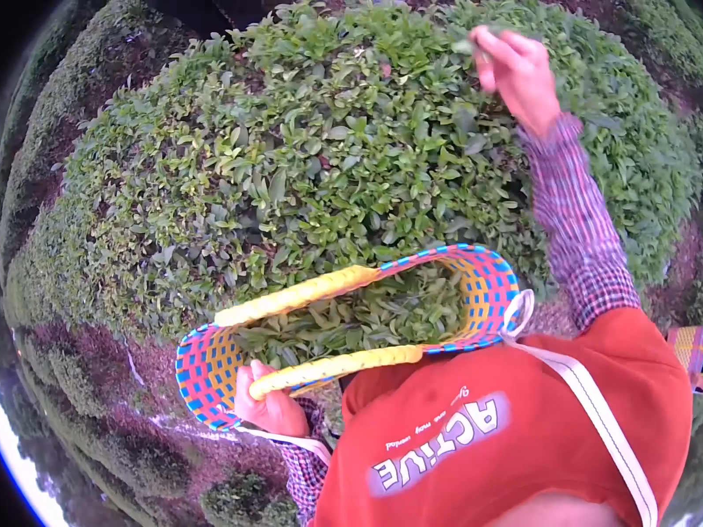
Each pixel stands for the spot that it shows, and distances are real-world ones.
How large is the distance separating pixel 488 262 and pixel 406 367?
0.194m

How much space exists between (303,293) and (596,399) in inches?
8.22

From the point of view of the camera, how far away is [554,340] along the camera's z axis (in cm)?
21.5

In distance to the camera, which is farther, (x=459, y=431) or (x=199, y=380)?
(x=199, y=380)

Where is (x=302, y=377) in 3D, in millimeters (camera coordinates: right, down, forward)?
(-35, 77, 173)

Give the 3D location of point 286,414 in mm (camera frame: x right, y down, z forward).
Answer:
(-66, 144, 227)

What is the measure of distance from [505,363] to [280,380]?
21.9cm

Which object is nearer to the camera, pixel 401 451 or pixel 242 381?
pixel 401 451

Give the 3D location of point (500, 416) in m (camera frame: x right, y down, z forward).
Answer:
(0.119, 0.125, 0.170)

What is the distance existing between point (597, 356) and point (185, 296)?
2.222 feet

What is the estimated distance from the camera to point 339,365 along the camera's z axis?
0.577 feet

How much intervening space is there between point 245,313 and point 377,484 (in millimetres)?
174

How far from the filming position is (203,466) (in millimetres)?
1888

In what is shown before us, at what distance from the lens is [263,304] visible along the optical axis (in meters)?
0.187

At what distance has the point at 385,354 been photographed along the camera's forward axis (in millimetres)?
192

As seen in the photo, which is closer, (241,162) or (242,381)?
(242,381)

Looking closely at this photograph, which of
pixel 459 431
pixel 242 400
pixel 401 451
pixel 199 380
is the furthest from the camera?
pixel 199 380

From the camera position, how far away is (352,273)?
22.6 centimetres

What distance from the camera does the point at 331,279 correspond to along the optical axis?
20.7cm

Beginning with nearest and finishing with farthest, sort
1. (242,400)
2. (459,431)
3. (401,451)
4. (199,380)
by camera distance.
(459,431) → (401,451) → (242,400) → (199,380)

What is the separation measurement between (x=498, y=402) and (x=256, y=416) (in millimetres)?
227

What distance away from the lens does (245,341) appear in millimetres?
448

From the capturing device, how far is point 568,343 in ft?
0.618
